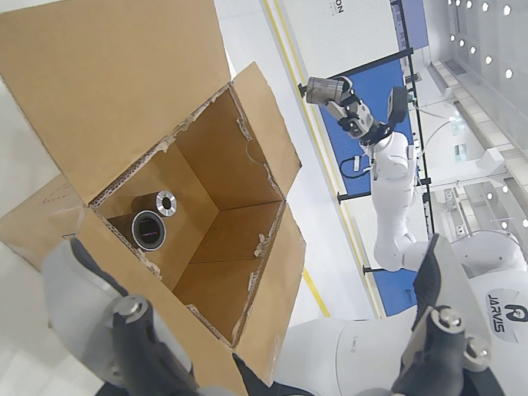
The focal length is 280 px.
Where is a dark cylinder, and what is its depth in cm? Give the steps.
Location: (148, 230)
Edges: (129, 214), (160, 246)
Apparent size = √((160 − 129)² + (246 − 214)²) = 45 px
True size ≈ 5.3 cm
Depth = focal length × true size / apparent size = 280 × 5.3 / 45 = 33.0 cm
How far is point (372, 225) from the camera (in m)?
3.813
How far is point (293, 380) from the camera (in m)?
0.629
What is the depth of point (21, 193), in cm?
29.0
